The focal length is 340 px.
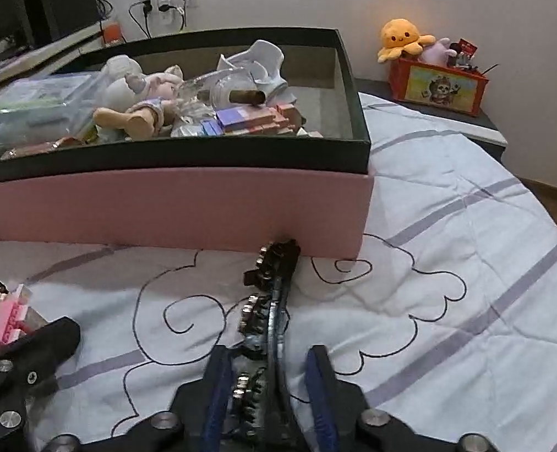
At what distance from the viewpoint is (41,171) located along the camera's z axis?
0.129 m

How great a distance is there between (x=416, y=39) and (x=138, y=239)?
3.641 ft

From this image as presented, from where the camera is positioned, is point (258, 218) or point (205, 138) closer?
point (205, 138)

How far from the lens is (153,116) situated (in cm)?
17.7

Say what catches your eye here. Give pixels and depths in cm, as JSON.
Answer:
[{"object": "toy bin", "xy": [438, 86], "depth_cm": 96.8}, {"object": "pink box", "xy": [163, 209], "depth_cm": 13.8}]

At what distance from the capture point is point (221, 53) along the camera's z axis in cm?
29.5

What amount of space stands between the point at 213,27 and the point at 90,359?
1.310 m

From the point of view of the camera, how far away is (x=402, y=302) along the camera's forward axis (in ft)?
0.418

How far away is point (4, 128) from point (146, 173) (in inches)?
5.61

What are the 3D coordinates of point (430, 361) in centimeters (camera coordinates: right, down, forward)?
(5.6, 4.8, 10.8)

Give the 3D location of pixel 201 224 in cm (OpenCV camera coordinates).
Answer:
(-3.3, -0.1, 14.2)

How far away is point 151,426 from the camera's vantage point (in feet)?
0.216

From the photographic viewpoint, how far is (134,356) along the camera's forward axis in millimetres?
113

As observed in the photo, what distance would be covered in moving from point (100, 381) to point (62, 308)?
0.045 m

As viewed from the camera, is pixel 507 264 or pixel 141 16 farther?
pixel 141 16

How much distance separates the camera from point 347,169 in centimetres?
11.9

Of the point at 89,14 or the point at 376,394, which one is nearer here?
the point at 376,394

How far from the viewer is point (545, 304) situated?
0.399ft
